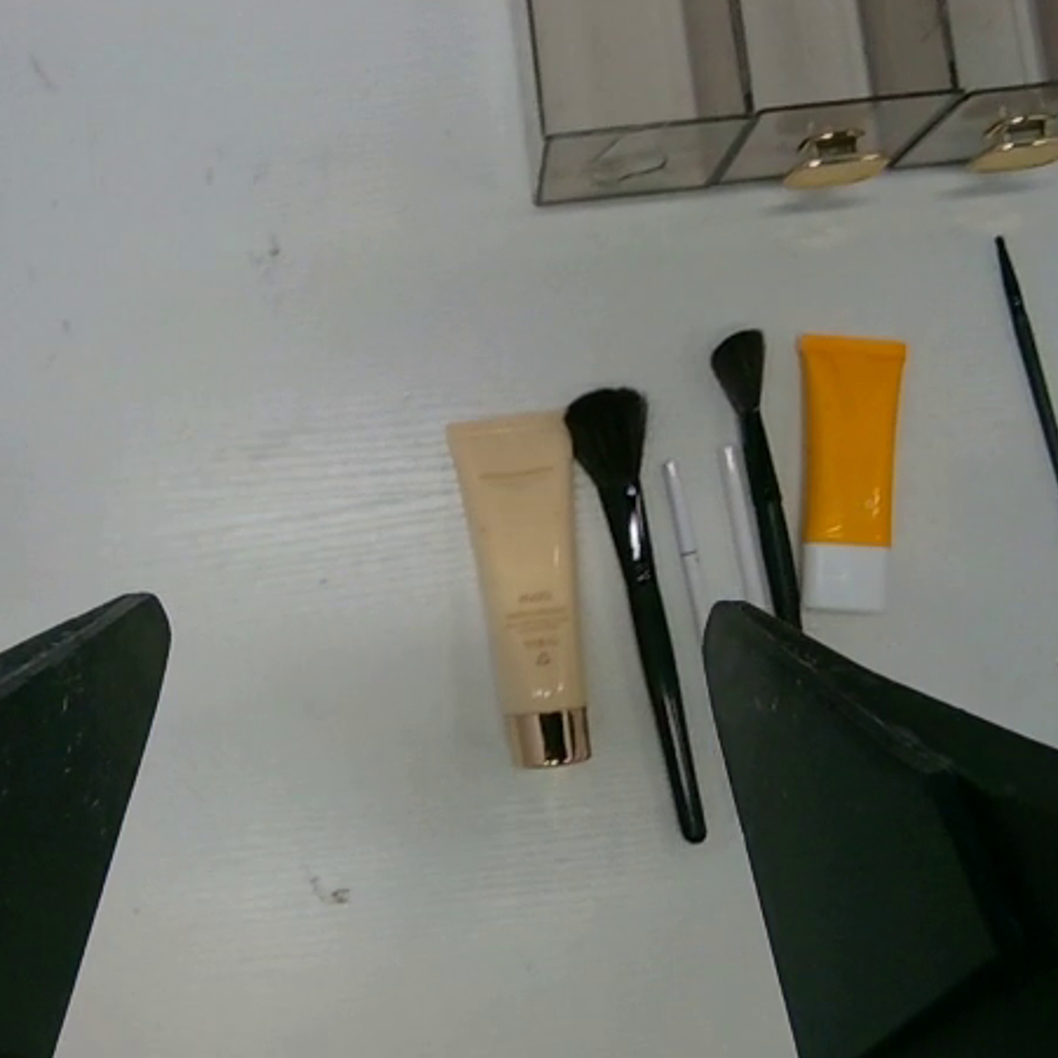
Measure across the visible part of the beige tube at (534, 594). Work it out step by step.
Actual span ≈ 14.2 cm
Endpoints: (505, 418), (562, 763)
Apparent span = √((562 − 505)² + (763 − 418)²) = 350 px
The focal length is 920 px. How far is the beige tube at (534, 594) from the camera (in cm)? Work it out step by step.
Distance = focal length × actual span / apparent span = 920 × 14.2 / 350 = 37.3 cm
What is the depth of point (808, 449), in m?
0.385
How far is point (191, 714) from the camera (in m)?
0.383
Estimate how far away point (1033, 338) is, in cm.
39.6
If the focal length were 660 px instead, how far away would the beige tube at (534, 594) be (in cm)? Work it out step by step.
Distance = focal length × actual span / apparent span = 660 × 14.2 / 350 = 26.8 cm
